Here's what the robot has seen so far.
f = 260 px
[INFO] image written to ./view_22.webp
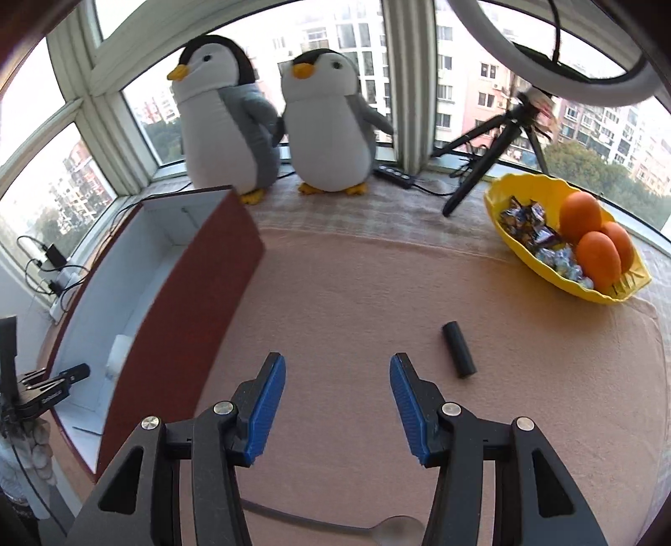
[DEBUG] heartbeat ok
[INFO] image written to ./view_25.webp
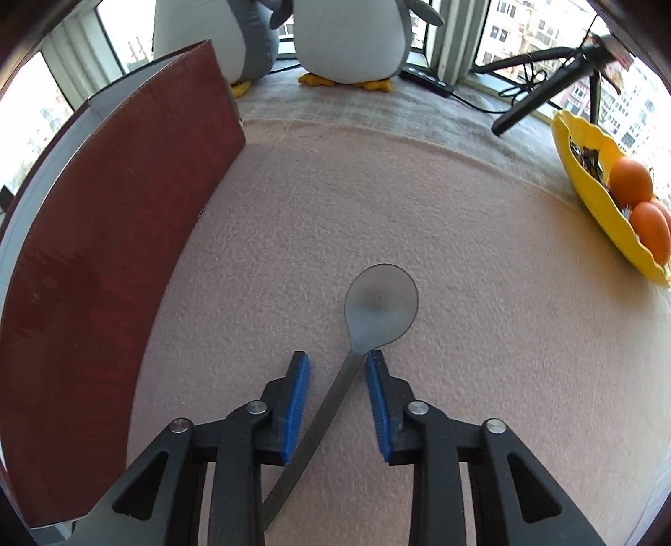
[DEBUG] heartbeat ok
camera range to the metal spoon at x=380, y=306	13.1 centimeters.
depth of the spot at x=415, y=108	20.1 centimeters.
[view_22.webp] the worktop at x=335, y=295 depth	26.7 centimeters.
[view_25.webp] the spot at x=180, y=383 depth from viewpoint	12.6 centimeters.
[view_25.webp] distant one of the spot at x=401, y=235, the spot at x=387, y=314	The spot at x=401, y=235.
